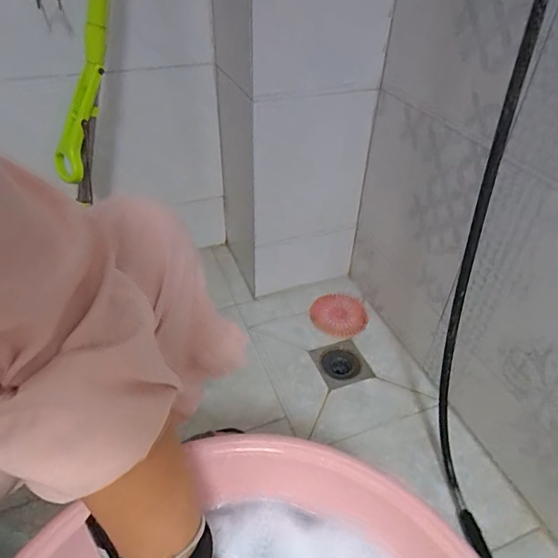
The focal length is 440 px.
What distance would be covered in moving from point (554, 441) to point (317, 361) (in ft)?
1.433

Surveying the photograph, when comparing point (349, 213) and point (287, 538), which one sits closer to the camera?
point (287, 538)

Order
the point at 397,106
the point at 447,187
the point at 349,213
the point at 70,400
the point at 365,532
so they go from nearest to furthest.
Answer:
1. the point at 70,400
2. the point at 365,532
3. the point at 447,187
4. the point at 397,106
5. the point at 349,213

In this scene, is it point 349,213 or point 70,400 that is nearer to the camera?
point 70,400

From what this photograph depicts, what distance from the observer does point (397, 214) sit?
0.912 meters

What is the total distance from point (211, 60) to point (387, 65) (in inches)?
14.60

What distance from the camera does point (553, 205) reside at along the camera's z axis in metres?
0.544

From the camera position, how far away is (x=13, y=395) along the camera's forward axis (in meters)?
0.240

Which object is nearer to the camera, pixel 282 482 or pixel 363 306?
pixel 282 482

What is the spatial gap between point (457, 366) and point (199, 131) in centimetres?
75.9

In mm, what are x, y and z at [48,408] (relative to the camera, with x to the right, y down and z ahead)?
(-125, 70, 238)

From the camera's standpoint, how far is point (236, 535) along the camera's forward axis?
0.479 meters

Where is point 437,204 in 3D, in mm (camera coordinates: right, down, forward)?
(280, -131, 777)

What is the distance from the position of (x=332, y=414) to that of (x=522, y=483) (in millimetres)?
320

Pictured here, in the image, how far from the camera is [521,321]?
637 mm

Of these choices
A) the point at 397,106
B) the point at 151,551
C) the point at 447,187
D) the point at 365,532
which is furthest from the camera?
the point at 397,106

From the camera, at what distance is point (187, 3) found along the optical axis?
0.903 meters

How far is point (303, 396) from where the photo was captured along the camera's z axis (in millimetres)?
850

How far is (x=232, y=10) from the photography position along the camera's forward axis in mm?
859

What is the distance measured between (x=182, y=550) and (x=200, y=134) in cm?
91.8

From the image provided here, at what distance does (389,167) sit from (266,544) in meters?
0.710

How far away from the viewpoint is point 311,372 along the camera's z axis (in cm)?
90.2

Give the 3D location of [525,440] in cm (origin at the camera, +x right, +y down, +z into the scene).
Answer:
(37.6, 24.6, 67.1)
